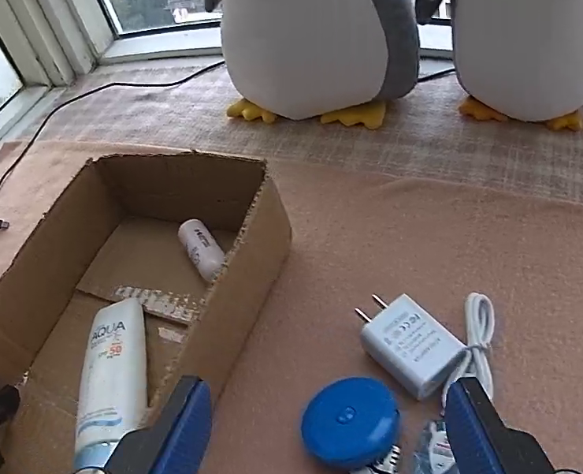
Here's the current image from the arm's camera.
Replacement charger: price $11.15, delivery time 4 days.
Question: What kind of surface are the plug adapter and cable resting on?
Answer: A brownish-pink cloth

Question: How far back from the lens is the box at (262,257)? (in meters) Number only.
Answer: 0.284

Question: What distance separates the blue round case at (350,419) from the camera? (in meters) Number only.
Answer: 0.223

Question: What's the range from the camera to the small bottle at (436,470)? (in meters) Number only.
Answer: 0.198

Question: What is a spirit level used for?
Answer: It is used to check whether a surface is perfectly horizontal or vertical.

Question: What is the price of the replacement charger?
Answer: $11.15

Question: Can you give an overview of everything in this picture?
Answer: An open box with a white tube and a small pale pink cylinder inside sits on the left, while a white plug adapter, a bundled white cable and a round blue object lie to the right. Two plush toys with yellow-orange feet stand at the back near a window. Dark gripper fingers reach in from the bottom edge.

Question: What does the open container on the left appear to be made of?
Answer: It appears to be made of brown cardboard.

